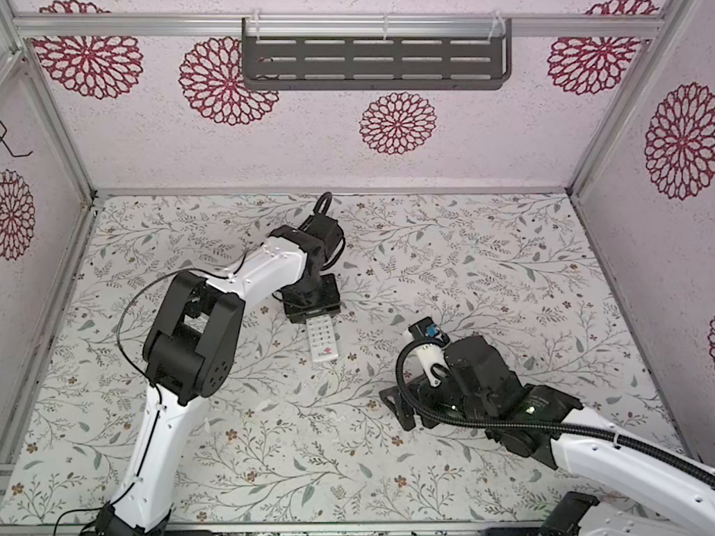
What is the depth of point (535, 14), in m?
0.949
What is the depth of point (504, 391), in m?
0.638
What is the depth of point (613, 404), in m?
0.905
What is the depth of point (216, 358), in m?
0.584
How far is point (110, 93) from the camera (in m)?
1.072
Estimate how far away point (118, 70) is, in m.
1.034
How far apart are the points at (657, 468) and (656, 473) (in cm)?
0.5
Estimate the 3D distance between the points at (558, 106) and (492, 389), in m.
0.741
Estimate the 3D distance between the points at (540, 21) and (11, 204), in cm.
104.5
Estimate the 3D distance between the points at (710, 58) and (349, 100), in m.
0.635
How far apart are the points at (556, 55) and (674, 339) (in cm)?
58.5
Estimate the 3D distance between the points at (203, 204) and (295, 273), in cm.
53.8
